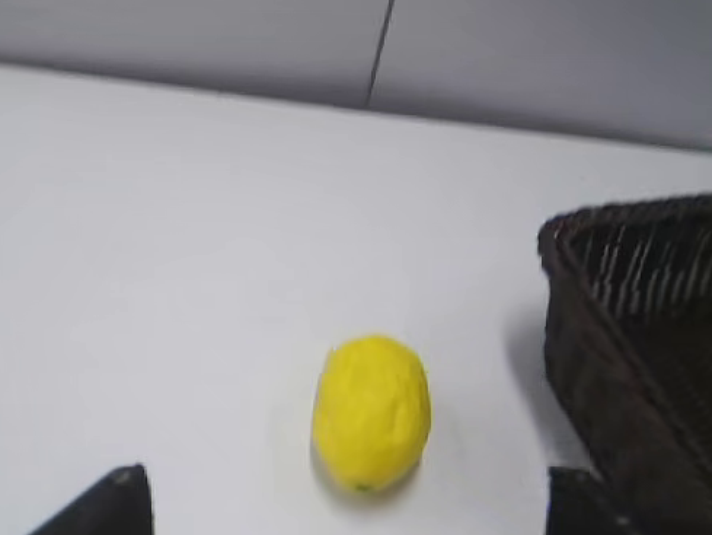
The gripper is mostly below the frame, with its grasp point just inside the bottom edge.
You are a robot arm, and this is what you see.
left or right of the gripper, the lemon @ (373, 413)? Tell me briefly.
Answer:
Right, I think.
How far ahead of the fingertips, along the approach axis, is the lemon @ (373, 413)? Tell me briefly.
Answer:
About 178 mm.
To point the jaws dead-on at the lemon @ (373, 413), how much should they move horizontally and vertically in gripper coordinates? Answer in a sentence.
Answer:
Move 12 mm right and 71 mm down.
